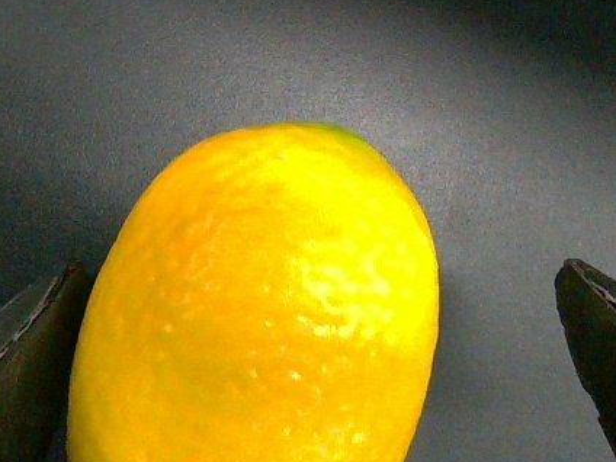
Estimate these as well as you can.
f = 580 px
Please tell me the depth of the lemon at (256, 318) as seen from the camera. Measure in centimetres.
=> Approx. 7.1 cm
From the jaws, how far left or right is the lemon at (256, 318) (centimetres)?
=> 0.9 cm left
